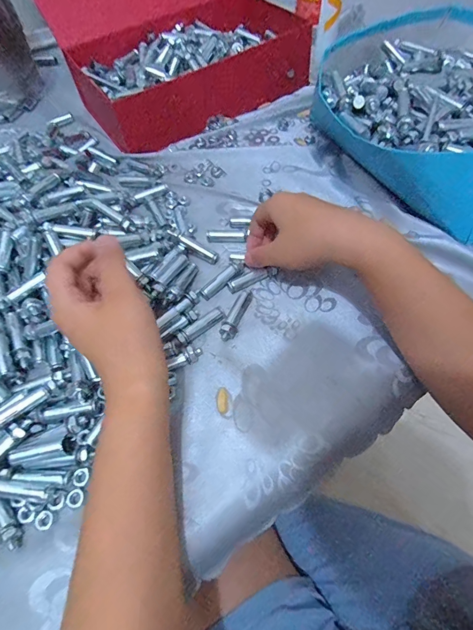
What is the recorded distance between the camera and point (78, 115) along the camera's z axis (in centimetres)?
54.3

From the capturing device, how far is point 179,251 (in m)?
0.368

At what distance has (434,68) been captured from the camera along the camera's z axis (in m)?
0.395

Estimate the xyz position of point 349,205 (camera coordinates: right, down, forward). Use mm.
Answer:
(129, -126, 416)

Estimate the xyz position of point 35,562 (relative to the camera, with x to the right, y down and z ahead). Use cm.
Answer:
(-13.7, 16.9, 24.9)

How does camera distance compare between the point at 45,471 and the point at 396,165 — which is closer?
the point at 45,471

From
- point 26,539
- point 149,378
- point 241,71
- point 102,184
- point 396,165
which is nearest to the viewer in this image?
point 149,378

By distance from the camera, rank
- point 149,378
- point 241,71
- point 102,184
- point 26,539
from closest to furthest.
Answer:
point 149,378, point 26,539, point 102,184, point 241,71

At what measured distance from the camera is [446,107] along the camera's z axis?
35.8 cm

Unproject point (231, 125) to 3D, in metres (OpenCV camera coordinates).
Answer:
(-0.007, -0.259, 0.500)

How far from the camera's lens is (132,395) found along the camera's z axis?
0.747 feet

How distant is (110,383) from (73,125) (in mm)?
455

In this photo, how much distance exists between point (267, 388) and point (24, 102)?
0.587m

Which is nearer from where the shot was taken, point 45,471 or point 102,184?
point 45,471

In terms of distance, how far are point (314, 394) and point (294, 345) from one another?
49 millimetres

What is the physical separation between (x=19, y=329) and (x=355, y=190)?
38.0cm

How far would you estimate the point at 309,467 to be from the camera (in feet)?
0.891

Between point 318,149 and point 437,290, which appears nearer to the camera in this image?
point 437,290

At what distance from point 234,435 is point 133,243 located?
21.2 cm

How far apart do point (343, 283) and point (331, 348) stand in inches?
2.83

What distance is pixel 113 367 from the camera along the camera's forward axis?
232 millimetres

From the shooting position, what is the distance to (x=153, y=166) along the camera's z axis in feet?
1.532

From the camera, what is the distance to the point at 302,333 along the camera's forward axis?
330mm
